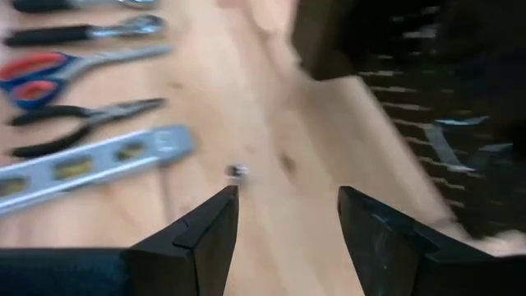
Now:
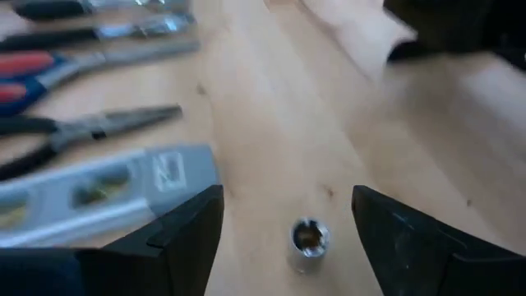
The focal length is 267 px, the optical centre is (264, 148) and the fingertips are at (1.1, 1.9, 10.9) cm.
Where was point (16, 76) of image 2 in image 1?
[41, 72]
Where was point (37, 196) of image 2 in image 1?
[94, 155]
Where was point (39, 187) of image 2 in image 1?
[93, 150]
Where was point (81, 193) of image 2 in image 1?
[118, 153]
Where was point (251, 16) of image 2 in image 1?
[208, 19]
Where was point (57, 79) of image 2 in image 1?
[73, 74]
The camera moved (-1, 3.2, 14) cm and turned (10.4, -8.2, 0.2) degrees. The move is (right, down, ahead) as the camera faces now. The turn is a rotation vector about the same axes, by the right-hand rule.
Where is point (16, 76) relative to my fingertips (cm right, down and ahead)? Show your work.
Match in image 1: (41, 72)
Lens distortion: small
Corrected for the turn = (41, 72) rotated by (-10.4, 8.2, -0.2) degrees = (105, 128)
Parallax in x = 105 − 16 = 89 px
Pixels from centre = 105 − 264 = -159 px
Depth = (focal length × move right − pixels from centre × move ahead) ÷ parallax = (267 × (-1) − (-159) × 14) ÷ 89 = (-267 − (-2226)) ÷ 89 = 1959 ÷ 89 = 22.0 cm
Right of the camera ≈ -20.7 cm
Down from the camera ≈ -6.0 cm
Offset = (right, down, depth) − fingertips = (-20.7, -6.0, 22.0) − (1.1, 1.9, 10.9) = (-21.8, -7.9, 11.1) cm
If I closed now, would that point be between the fingertips? no
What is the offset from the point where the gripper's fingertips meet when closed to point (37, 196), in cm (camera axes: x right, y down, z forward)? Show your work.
Match in image 1: (94, 155)
Lens distortion: small
Corrected for the turn = (94, 155) rotated by (-10.4, 8.2, -0.2) degrees = (141, 202)
Parallax in x = 141 − 37 = 104 px
Pixels from centre = 141 − 264 = -123 px
Depth = (focal length × move right − pixels from centre × move ahead) ÷ parallax = (267 × (-1) − (-123) × 14) ÷ 104 = (-267 − (-1722)) ÷ 104 = 1455 ÷ 104 = 14.0 cm
Right of the camera ≈ -12.1 cm
Down from the camera ≈ 2.5 cm
Offset = (right, down, depth) − fingertips = (-12.1, 2.5, 14.0) − (1.1, 1.9, 10.9) = (-13.2, 0.6, 3.1) cm
If I closed now, would that point be between the fingertips? no
